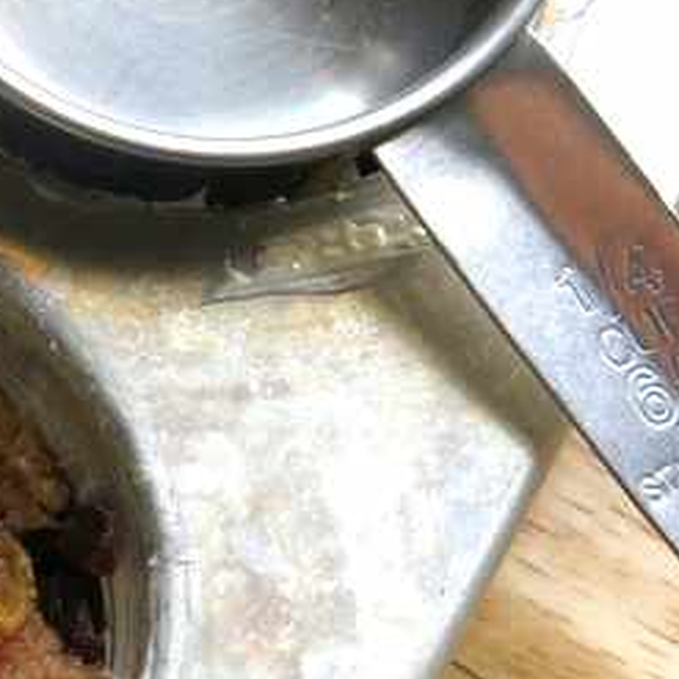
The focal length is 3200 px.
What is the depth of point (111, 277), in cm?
27.1
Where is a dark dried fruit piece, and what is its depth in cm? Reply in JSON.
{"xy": [75, 578], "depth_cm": 27.5}
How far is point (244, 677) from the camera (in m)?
0.259
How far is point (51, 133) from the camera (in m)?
0.265
